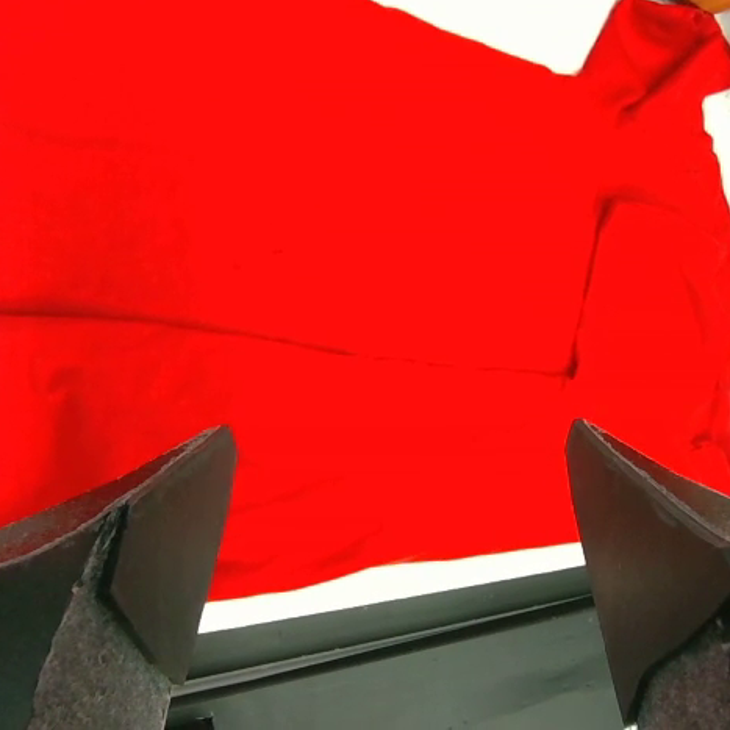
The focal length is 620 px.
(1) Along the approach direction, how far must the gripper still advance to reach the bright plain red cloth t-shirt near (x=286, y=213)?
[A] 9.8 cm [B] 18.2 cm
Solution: B
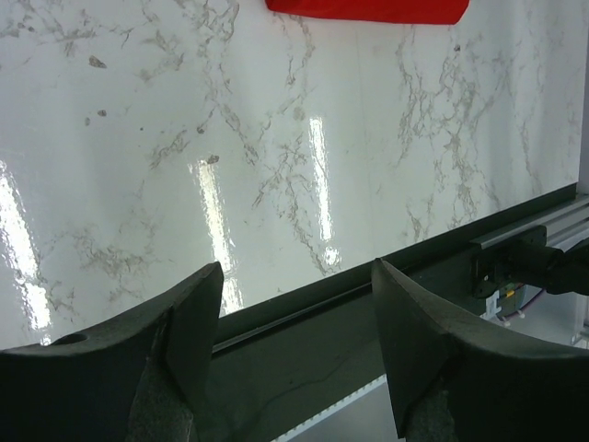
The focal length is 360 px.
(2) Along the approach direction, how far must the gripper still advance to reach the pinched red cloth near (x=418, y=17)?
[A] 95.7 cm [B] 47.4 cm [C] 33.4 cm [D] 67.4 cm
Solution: C
